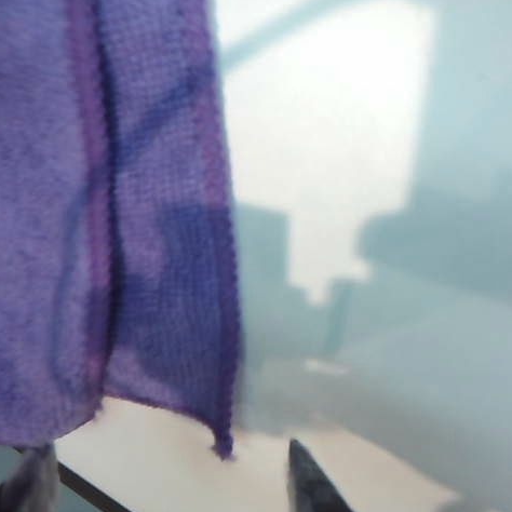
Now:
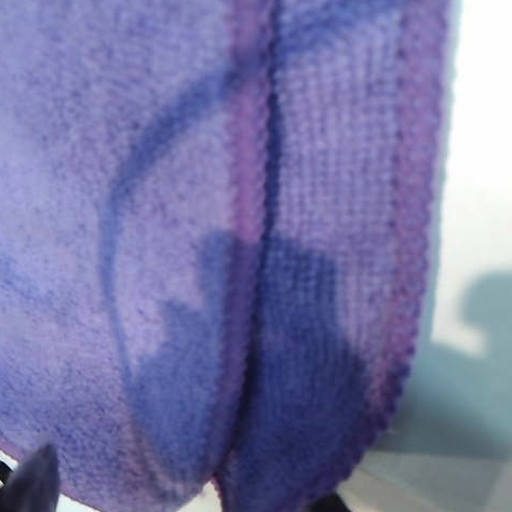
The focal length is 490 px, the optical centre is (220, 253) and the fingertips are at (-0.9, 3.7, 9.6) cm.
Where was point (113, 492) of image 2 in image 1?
[9, 419]
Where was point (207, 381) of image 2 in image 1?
[81, 297]
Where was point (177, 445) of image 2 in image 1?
[61, 358]
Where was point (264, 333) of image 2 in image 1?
[122, 247]
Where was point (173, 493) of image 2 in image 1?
[62, 405]
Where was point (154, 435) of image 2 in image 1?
[41, 358]
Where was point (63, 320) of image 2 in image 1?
out of view
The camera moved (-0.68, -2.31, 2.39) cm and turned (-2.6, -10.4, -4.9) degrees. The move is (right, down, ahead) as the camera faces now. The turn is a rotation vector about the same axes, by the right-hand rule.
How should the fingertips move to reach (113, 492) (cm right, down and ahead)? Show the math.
Same point in image 1: (9, 419)
Lens distortion: small
With the camera's turn undone = (9, 419) rotated by (2.6, 10.4, 4.9) degrees = (98, 372)
Disparity in y = 372 - 492 = -120 px
Pixels from centre = 372 - 253 = 119 px
Depth = (focal length × move down - pixels from centre × move ahead) / disparity = (490 × (-2.31) - 119 × 2.39) / (-120) = (-1131.9 - 284.41) / (-120) = -1416.31 / (-120) = 11.8 cm
Right of the camera = (x - centre x) × depth / focal length = (113 - 220) × 11.8 / 490 = -2.6 cm
Down from the camera = (y - centre y) × depth / focal length = (492 - 253) × 11.8 / 490 = 5.8 cm
From the fingertips = (right, down, depth) - fingertips = (-2.6, 5.8, 11.8) - (-0.9, 3.7, 9.6) = (-1.7, 2.1, 2.2) cm
Is that point where the fingertips would close? no
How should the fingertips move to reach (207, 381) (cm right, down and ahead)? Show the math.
Same point in image 1: (81, 297)
Lens distortion: small
With the camera's turn undone = (81, 297) rotated by (2.6, 10.4, 4.9) degrees = (171, 266)
Disparity in y = 266 - 381 = -115 px
Pixels from centre = 266 - 253 = 13 px
Depth = (focal length × move down - pixels from centre × move ahead) / disparity = (490 × (-2.31) - 13 × 2.39) / (-115) = (-1131.9 - 31.07) / (-115) = -1162.97 / (-115) = 10.1 cm
Right of the camera = (x - centre x) × depth / focal length = (207 - 220) × 10.1 / 490 = -0.3 cm
Down from the camera = (y - centre y) × depth / focal length = (381 - 253) × 10.1 / 490 = 2.6 cm
From the fingertips = (right, down, depth) - fingertips = (-0.3, 2.6, 10.1) - (-0.9, 3.7, 9.6) = (0.6, -1.1, 0.5) cm
Is that point where the fingertips would close? maybe
